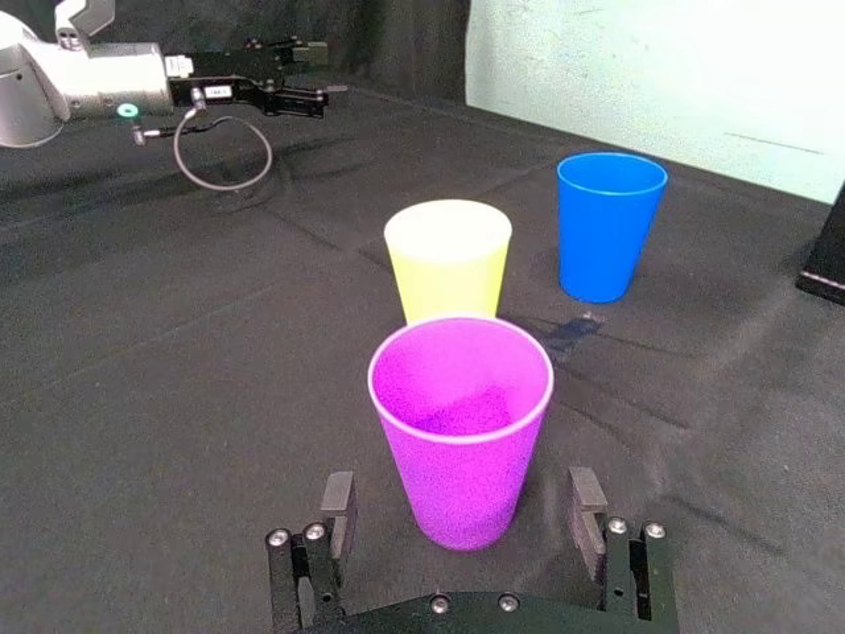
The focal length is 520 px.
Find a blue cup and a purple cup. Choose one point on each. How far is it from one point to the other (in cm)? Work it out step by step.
Blue cup: at (594, 177), depth ~ 34.2 cm
Purple cup: at (462, 386), depth ~ 22.4 cm
Difference in the image plane ~ 15.6 cm
Depth difference = 34.2 - 22.4 = 11.8 cm
Distance = sqrt(difference in the image plane**2 + depth difference**2) = sqrt(15.6**2 + 11.8**2) = 19.6 cm
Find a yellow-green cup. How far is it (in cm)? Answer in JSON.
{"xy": [446, 245], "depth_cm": 29.0}
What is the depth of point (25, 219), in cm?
49.2
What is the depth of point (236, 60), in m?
0.453
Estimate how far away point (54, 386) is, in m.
0.304
